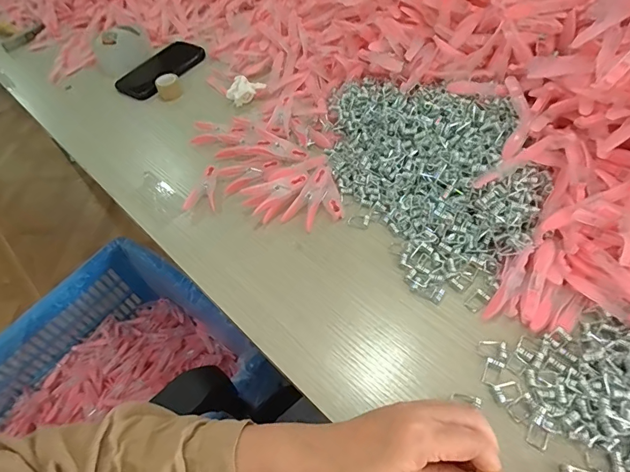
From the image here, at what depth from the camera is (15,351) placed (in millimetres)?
805

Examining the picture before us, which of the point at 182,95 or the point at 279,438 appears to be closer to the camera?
the point at 279,438

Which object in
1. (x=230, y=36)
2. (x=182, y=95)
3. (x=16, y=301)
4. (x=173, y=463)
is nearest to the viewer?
(x=173, y=463)

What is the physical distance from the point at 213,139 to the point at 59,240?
110.3 cm

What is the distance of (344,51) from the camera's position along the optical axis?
0.566 m

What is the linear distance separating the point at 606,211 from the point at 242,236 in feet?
1.124

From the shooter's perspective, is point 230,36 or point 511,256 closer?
point 511,256

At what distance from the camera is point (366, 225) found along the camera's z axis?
1.461 ft

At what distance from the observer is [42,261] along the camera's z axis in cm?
135.4

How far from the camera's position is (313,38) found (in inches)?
24.32

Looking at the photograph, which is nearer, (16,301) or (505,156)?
(505,156)

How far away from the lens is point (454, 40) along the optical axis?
1.623ft

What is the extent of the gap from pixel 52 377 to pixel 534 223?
0.959m

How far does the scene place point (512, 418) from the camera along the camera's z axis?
0.315 metres

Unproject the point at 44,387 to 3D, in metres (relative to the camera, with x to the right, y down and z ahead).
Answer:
(-0.569, 0.320, 0.858)

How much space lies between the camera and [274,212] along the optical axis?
1.500ft

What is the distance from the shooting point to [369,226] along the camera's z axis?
0.446 meters

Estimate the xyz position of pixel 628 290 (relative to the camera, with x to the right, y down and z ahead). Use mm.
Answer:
(260, 46, 338)

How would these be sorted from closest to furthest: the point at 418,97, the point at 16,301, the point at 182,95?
the point at 418,97 < the point at 182,95 < the point at 16,301

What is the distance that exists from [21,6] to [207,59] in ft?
1.674

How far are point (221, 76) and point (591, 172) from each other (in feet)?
1.757

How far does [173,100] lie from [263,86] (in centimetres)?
14.9

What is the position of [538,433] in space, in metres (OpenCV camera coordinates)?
(0.168, 0.149, 0.307)
